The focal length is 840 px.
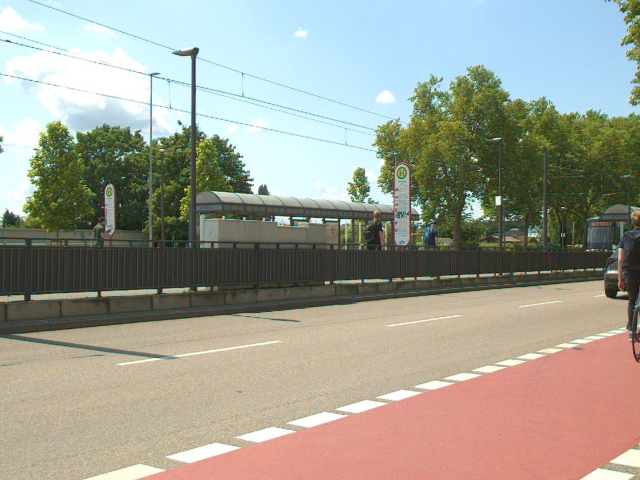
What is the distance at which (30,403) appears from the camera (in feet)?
24.6

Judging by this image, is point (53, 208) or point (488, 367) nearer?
point (488, 367)

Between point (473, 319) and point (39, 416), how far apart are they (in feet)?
34.1

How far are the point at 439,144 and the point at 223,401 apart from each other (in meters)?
69.7

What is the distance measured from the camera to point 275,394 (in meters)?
8.10

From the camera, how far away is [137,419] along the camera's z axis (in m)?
6.94

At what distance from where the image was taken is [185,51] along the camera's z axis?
16645mm

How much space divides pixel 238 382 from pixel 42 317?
18.9ft

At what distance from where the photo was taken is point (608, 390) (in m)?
8.50

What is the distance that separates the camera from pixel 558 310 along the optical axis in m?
18.3

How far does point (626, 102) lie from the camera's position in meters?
45.7

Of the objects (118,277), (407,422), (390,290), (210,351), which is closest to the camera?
(407,422)

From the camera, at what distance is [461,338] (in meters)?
12.8

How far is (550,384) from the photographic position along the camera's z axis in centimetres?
877

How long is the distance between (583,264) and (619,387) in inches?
1146

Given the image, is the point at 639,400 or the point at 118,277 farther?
the point at 118,277

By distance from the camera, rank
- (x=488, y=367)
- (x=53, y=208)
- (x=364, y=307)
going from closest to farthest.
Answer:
(x=488, y=367) < (x=364, y=307) < (x=53, y=208)

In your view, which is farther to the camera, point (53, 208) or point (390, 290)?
point (53, 208)

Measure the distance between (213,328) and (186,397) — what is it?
19.3 feet

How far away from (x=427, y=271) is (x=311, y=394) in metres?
16.6

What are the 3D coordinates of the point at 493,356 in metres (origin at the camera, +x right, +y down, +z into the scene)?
(2.26, 1.44, 10.84)

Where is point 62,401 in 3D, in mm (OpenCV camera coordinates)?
(-2297, 1369, 7546)

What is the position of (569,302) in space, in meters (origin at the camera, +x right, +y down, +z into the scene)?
(6.24, 1.49, 20.74)
